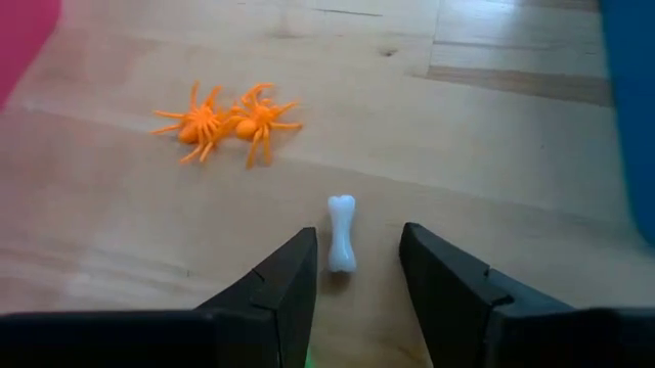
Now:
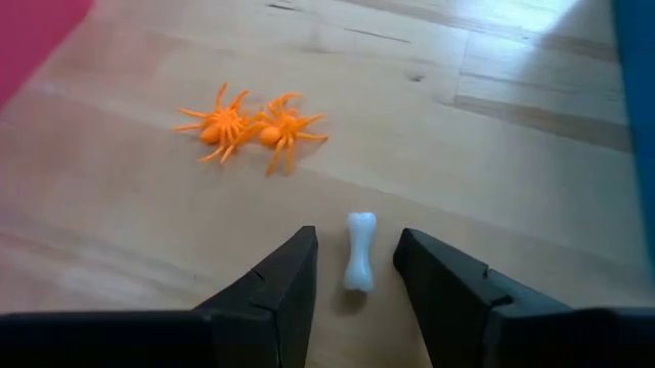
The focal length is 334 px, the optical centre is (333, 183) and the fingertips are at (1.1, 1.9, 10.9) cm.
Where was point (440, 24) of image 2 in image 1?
out of view
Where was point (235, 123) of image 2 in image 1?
[211, 119]
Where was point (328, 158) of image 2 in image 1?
[307, 146]
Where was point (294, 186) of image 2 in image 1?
[276, 177]
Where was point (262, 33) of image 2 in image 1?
[230, 21]
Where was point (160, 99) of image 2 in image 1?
[136, 102]
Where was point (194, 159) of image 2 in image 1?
[176, 160]
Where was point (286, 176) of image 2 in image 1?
[266, 167]
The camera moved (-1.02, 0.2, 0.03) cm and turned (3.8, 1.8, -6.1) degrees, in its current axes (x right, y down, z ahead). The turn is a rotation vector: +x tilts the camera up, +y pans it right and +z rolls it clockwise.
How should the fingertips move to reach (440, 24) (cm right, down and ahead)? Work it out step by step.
In image 1: out of view, so can't triangulate
Estimated depth ≈ 13.9 cm
Right of the camera = (x − centre x) × depth / focal length = (440 − 333) × 13.9 / 334 = 4.5 cm
Down from the camera = (y − centre y) × depth / focal length = (24 − 183) × 13.9 / 334 = -6.6 cm
From the fingertips = (right, down, depth) − fingertips = (4.5, -6.6, 13.9) − (1.1, 1.9, 10.9) = (3.4, -8.5, 3.0) cm
Is that point where the fingertips would close? no
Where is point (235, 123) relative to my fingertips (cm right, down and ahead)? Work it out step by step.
In image 1: (211, 119)
Lens distortion: small
Without the rotation = (211, 119) rotated by (-3.8, -1.8, 6.1) degrees = (207, 128)
Disparity in x = 207 − 235 = -28 px
Pixels from centre = 207 − 333 = -126 px
Depth = (focal length × move right − pixels from centre × move ahead) / disparity = (334 × (-1.02) − (-126) × 0.03) / (-28) = (-340.68 − (-3.78)) / (-28) = -336.9 / (-28) = 12.0 cm
Right of the camera = (x − centre x) × depth / focal length = (235 − 333) × 12.0 / 334 = -3.5 cm
Down from the camera = (y − centre y) × depth / focal length = (123 − 183) × 12.0 / 334 = -2.2 cm
From the fingertips = (right, down, depth) − fingertips = (-3.5, -2.2, 12.0) − (1.1, 1.9, 10.9) = (-4.6, -4.1, 1.1) cm
Is that point where the fingertips would close? no
